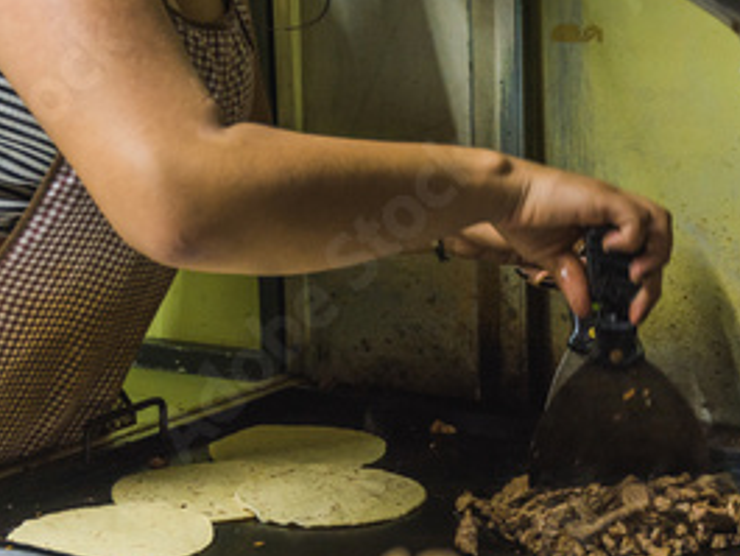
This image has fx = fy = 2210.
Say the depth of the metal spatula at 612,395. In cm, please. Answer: 170.9 centimetres.
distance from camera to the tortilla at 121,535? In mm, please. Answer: 1677 millimetres.
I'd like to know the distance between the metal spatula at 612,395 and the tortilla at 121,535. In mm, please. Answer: 392 millimetres.
